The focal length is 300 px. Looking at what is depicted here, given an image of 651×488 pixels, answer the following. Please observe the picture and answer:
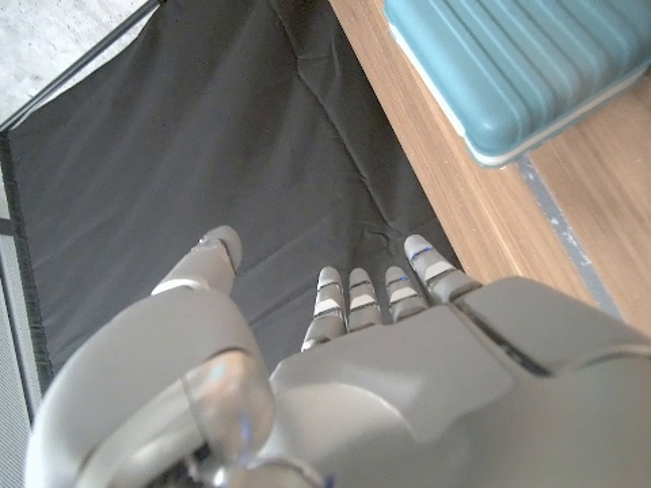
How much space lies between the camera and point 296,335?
1.703ft

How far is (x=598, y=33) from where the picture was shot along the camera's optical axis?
0.410 ft

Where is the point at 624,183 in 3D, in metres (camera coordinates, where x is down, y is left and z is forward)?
(-0.031, -0.170, 0.177)

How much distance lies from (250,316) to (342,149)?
0.331 meters

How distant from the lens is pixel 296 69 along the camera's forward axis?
2.084 feet

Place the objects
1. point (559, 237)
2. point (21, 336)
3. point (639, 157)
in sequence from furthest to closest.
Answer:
point (21, 336) > point (559, 237) > point (639, 157)

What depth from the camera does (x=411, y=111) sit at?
1.397ft

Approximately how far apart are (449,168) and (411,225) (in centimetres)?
14.3

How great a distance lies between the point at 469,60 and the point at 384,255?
0.386 m

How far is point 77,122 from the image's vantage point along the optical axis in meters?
0.735

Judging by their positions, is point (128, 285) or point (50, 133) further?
point (50, 133)

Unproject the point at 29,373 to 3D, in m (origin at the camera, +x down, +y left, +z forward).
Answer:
(0.454, 1.131, 1.115)

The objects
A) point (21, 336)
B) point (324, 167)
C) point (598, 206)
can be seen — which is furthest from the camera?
point (21, 336)

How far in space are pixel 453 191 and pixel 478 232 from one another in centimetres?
5.8

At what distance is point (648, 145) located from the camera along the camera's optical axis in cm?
15.6

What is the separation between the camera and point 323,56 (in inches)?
24.50

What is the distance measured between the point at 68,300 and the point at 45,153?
361mm

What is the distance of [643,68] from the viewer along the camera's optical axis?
0.129 m

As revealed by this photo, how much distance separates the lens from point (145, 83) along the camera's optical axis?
70.9 centimetres

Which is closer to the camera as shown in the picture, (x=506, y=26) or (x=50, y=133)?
(x=506, y=26)

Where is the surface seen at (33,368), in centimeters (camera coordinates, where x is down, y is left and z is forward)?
(43.9, 112.5, 112.5)

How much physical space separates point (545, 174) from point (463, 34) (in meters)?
0.138

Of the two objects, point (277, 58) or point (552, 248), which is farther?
point (277, 58)
